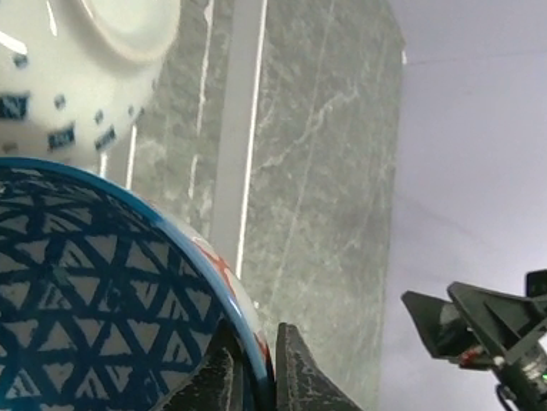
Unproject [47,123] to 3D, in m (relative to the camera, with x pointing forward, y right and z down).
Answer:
(0.160, -0.064, -0.023)

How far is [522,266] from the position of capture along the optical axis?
87.5 cm

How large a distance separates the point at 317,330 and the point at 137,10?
1.611 feet

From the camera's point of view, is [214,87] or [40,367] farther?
[214,87]

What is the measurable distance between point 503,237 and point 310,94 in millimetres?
485

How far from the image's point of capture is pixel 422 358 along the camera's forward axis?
89.8cm

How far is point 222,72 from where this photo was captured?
0.41 metres

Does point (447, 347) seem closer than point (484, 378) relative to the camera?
Yes

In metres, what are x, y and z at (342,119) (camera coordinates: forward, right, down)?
(0.680, 0.082, -0.102)

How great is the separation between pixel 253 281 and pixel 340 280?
24.4 centimetres

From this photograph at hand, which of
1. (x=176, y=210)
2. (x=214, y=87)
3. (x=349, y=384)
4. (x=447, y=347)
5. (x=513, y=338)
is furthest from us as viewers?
(x=349, y=384)

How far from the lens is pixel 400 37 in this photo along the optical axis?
95.8 cm

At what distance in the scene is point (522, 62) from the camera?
0.95 meters

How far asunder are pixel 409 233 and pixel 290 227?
0.47 metres

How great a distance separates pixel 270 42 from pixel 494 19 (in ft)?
1.77

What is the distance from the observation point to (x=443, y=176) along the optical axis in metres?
0.96

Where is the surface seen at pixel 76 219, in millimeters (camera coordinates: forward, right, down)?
(155, -55, 4)

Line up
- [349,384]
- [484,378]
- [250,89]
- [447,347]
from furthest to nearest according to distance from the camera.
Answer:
[484,378] → [349,384] → [447,347] → [250,89]

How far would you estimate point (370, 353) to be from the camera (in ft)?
2.71

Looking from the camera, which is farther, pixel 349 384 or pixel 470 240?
pixel 470 240

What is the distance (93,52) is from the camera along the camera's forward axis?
0.16m

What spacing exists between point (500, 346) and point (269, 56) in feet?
1.10

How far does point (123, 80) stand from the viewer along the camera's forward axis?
6.76 inches
